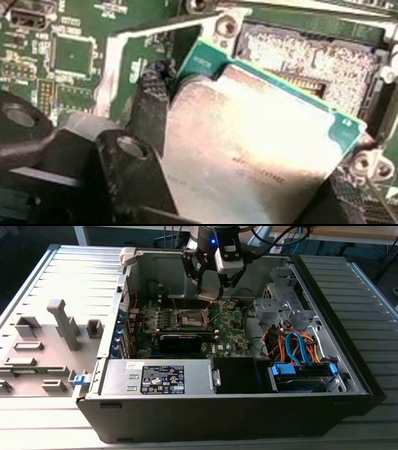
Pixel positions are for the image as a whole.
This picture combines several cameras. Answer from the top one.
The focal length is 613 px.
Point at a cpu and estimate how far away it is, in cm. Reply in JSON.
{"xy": [261, 133], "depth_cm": 14.7}
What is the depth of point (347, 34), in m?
0.24
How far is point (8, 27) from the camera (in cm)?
23.7
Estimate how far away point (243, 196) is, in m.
0.15
